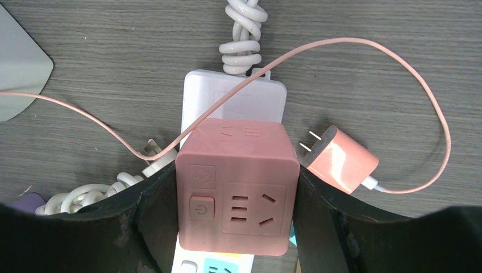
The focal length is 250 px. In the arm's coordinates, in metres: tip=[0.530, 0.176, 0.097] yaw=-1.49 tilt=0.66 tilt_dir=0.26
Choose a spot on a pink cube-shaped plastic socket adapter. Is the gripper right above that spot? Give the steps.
Pink cube-shaped plastic socket adapter: at (235, 182)
Spot straight below the gripper: (237, 165)
Offset right in the image ~ 0.004 m
Offset up in the image ~ 0.005 m (as if seen from straight overhead; perspective puts the point's pixel below the landing spot)
Image right, in the arm's axes = (cos(yaw), sin(yaw)) = (cos(-1.49), sin(-1.49)) = (0.081, -0.997)
Image up, in the arm's axes = (-sin(yaw), cos(yaw)) = (0.997, 0.081)
Move = offset right * image right + offset up * image up = 0.004 * (0.081, -0.997) + 0.005 * (0.997, 0.081) = (0.005, -0.004) m
Target = tip + move = (0.530, 0.176) + (0.005, -0.004) = (0.535, 0.172) m
Distance to move = sqrt(0.005**2 + (-0.004)**2) = 0.006 m
Lined up (within 0.02 m)? 0.006 < 0.02, so yes
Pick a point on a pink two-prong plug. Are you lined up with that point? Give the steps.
Pink two-prong plug: at (341, 158)
Spot straight below the gripper: (237, 165)
Offset right in the image ~ 0.074 m
Offset up in the image ~ -0.011 m (as if seen from straight overhead; perspective puts the point's pixel above the landing spot)
Image right, in the arm's axes = (cos(yaw), sin(yaw)) = (cos(-1.49), sin(-1.49)) = (0.081, -0.997)
Image up, in the arm's axes = (-sin(yaw), cos(yaw)) = (0.997, 0.081)
Move = offset right * image right + offset up * image up = 0.074 * (0.081, -0.997) + (-0.011) * (0.997, 0.081) = (-0.005, -0.075) m
Target = tip + move = (0.530, 0.176) + (-0.005, -0.075) = (0.525, 0.101) m
Distance to move = sqrt((-0.005)**2 + (-0.075)**2) = 0.075 m
Lined up (within 0.02 m)? 0.075 >= 0.02, so no
